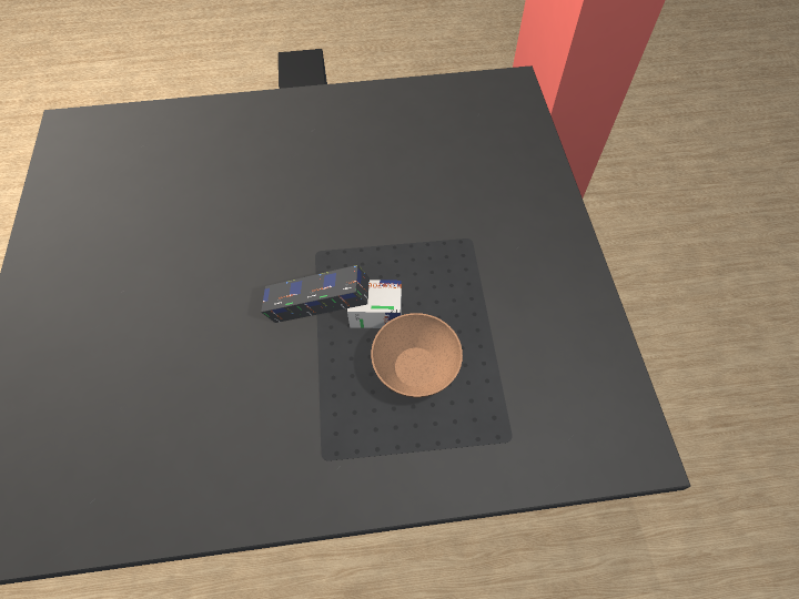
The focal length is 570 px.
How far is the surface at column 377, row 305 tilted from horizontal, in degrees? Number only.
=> 0
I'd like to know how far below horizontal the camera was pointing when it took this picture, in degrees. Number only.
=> 60
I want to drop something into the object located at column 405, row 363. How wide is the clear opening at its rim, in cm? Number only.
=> 13.4
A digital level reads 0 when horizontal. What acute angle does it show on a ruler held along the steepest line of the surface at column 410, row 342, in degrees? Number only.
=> 45
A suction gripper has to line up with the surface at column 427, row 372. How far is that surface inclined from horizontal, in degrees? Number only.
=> 0
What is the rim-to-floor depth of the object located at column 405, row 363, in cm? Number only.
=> 5.3
